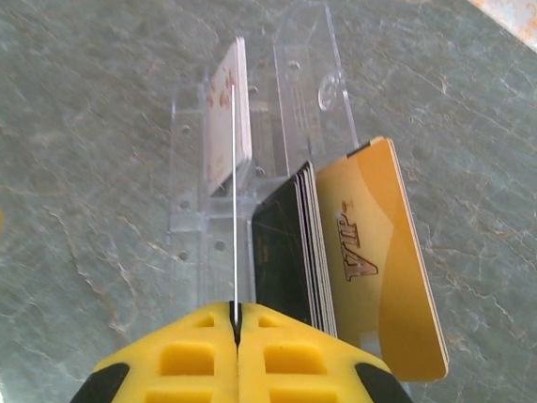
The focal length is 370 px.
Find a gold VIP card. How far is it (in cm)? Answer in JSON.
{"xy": [377, 254], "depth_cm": 13.9}
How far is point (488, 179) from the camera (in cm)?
27.0
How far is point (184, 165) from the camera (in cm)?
27.2
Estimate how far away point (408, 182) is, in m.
0.27
